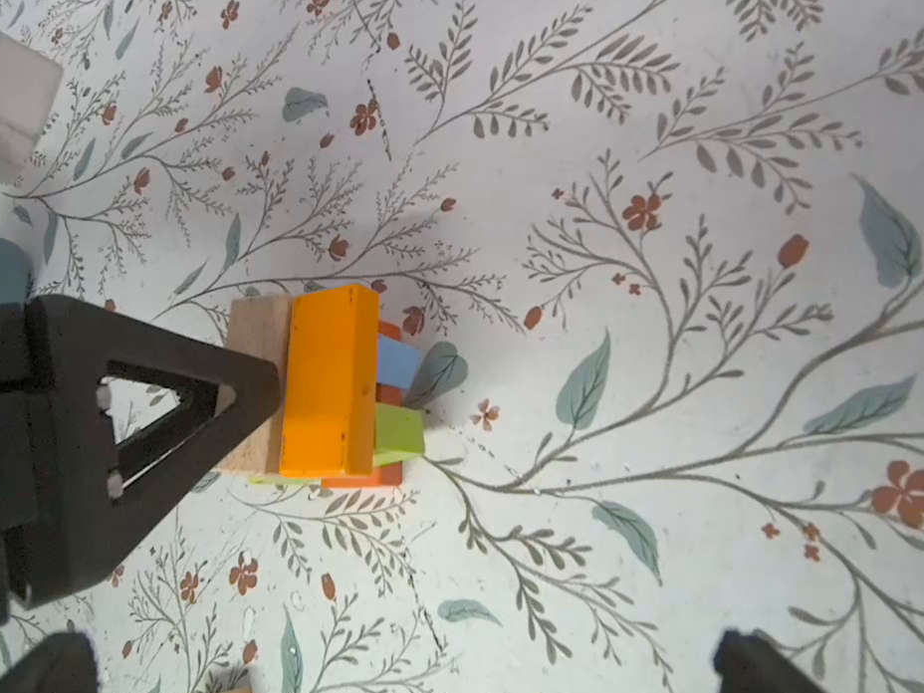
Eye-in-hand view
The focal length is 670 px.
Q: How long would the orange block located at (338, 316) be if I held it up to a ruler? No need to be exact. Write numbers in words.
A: Six centimetres.
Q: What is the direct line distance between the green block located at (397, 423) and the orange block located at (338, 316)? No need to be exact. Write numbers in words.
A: Four centimetres.
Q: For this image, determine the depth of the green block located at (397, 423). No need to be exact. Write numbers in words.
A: Twenty-three centimetres.
